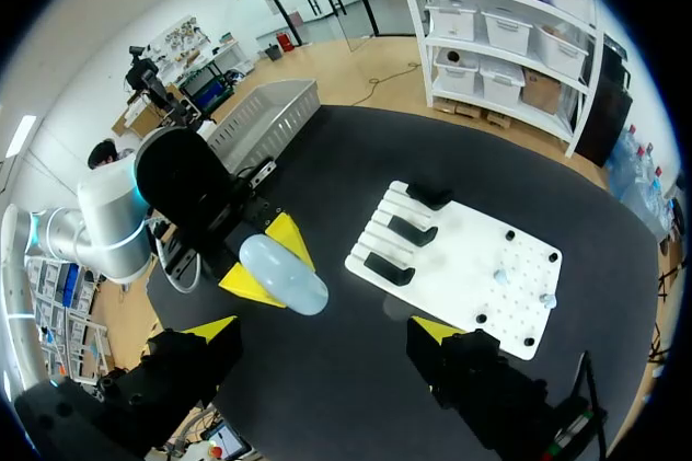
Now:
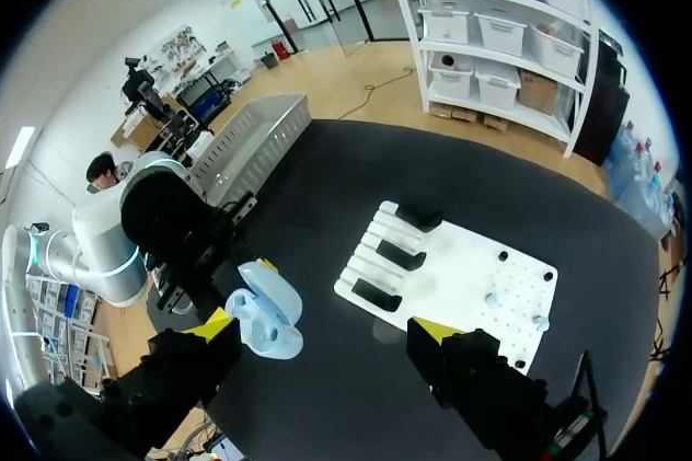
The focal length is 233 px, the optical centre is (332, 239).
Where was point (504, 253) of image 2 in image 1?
[511, 232]
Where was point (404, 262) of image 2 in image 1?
[415, 237]
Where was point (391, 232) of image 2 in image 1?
[401, 210]
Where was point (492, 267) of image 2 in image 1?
[499, 246]
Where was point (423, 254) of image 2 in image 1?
[434, 229]
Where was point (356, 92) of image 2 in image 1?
[360, 85]
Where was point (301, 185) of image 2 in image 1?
[311, 166]
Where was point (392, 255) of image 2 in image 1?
[403, 231]
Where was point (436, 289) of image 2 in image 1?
[446, 264]
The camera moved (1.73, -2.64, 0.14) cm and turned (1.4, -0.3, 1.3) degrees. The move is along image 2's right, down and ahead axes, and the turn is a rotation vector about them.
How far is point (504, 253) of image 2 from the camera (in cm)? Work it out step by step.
Match in image 1: (511, 232)
Lens distortion: too large to triangulate
Depth ≈ 24.0 cm
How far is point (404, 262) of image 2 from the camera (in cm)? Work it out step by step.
Match in image 1: (415, 237)
Lens distortion: small
Corrected for the turn = (415, 237) rotated by (-1.4, 0.3, -1.3) degrees = (416, 241)
Parallax in y = 241 − 262 = -21 px
Pixels from centre = 241 − 239 = 2 px
Depth = (focal length × move down − pixels from centre × move ahead) / parallax = (233 × (-2.64) − 2 × 0.14) / (-21) = (-615.12 − 0.28) / (-21) = -615.4 / (-21) = 29.3 cm
